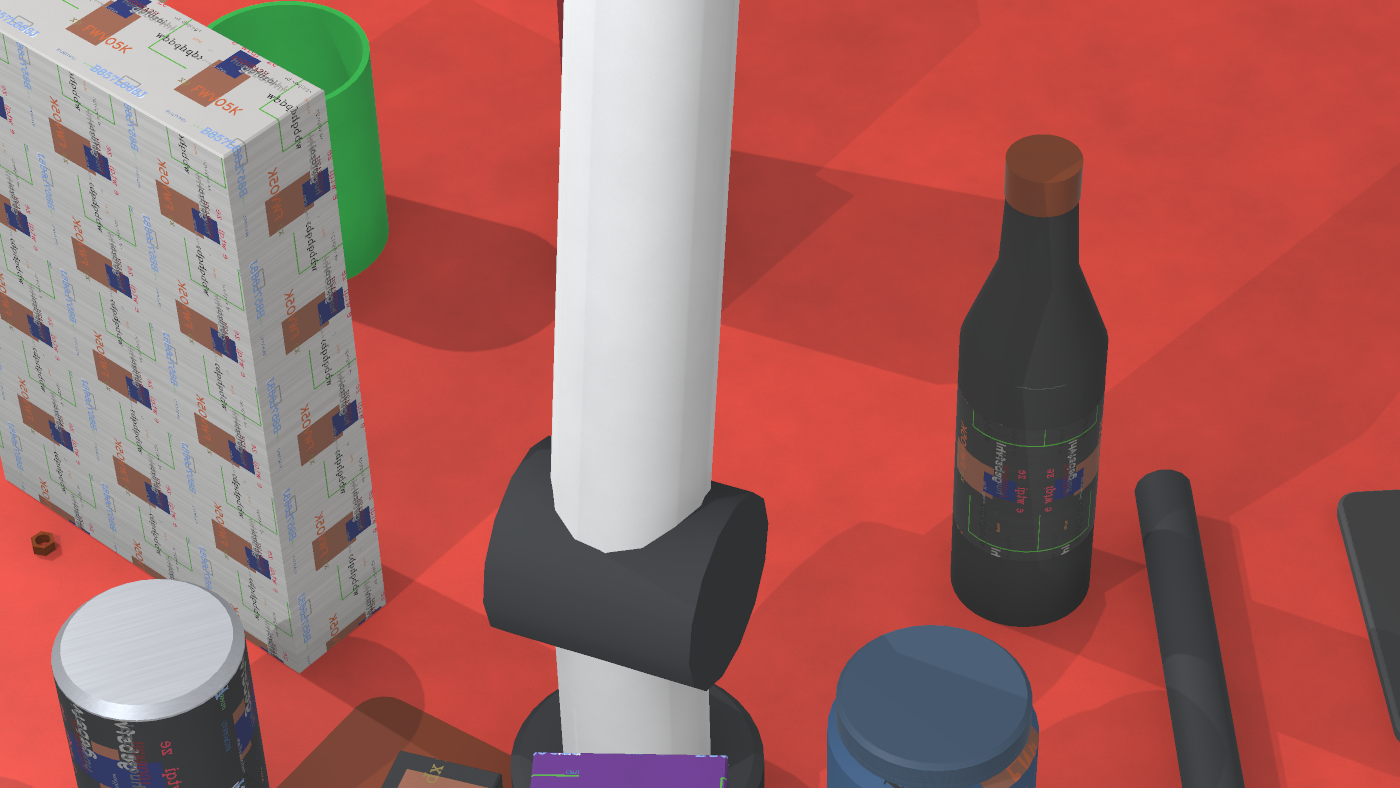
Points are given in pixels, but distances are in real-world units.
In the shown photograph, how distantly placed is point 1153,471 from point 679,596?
352mm

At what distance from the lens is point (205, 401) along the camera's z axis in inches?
54.61

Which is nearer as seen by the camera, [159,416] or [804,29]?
[159,416]

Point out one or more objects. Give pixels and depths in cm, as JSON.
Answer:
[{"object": "bottle", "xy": [1030, 404], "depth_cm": 138.8}]

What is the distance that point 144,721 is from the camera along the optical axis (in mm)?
1305

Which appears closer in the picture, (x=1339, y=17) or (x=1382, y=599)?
(x=1382, y=599)

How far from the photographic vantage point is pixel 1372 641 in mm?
1458

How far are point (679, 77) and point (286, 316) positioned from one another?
0.823 ft

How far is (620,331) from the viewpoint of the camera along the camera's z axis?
1.217 meters

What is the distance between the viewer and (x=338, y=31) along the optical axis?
1.632 meters

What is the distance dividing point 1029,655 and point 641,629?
251 millimetres

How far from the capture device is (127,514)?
149.1cm

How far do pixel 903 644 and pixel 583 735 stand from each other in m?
0.131

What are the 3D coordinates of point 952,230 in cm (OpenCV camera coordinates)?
(12.1, -7.9, 166.8)

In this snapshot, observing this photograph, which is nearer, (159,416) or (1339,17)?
(159,416)

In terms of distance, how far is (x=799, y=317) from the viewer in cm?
162.4

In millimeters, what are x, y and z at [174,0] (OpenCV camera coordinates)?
(-275, -206, 1818)

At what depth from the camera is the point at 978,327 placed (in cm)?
138.8
